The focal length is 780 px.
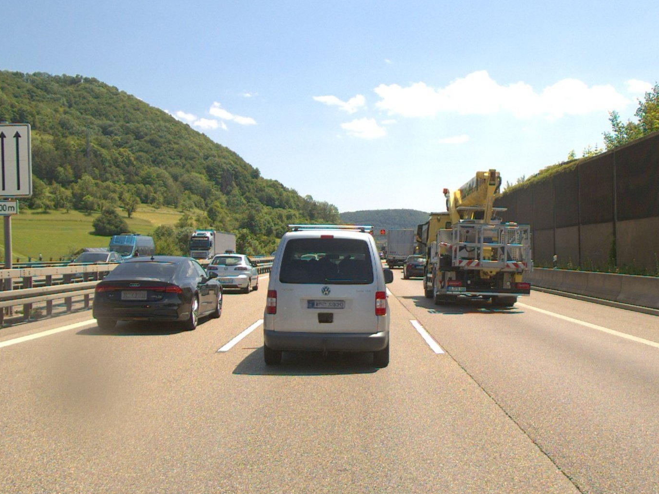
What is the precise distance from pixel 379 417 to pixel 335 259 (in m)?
3.32

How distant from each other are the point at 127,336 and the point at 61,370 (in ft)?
14.0

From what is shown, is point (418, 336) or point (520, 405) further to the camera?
point (418, 336)

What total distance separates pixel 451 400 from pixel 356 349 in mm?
1888

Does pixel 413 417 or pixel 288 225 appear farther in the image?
pixel 288 225

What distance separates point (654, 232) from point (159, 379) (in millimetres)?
21722

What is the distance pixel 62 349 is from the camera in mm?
12443

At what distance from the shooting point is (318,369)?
405 inches

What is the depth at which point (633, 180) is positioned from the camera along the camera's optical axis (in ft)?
93.9

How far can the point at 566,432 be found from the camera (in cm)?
668

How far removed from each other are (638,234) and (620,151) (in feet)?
12.0

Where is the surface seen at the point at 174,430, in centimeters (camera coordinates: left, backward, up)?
(134, -682, -151)

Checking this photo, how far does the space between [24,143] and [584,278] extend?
64.5 feet

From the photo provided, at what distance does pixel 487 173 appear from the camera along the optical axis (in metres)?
21.4

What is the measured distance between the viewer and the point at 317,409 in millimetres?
7752

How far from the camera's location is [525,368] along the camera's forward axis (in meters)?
10.6

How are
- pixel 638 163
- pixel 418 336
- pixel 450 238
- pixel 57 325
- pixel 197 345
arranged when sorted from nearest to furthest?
1. pixel 197 345
2. pixel 418 336
3. pixel 57 325
4. pixel 450 238
5. pixel 638 163

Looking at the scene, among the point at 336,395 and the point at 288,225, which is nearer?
the point at 336,395

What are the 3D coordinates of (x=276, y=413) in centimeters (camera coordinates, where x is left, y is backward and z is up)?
(50, -751, -152)

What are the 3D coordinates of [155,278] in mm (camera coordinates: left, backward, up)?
(3211, -14549, -548)

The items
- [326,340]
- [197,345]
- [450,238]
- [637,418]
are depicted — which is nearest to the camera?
[637,418]

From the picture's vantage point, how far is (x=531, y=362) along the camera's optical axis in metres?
11.1

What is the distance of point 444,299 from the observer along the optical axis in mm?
23152
